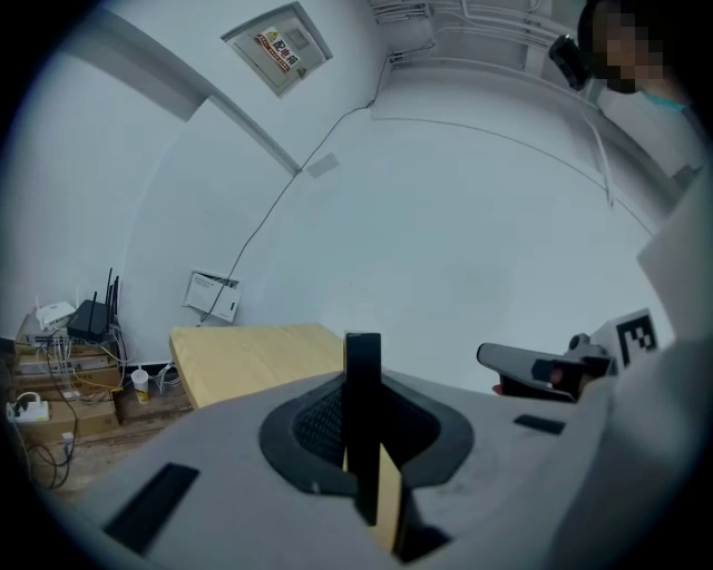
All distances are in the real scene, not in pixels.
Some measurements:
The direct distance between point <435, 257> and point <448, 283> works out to 11.8 cm.
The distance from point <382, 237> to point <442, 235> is 26.3 cm.
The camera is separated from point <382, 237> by 74.3 cm.
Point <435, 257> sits 65.1 cm from the camera.
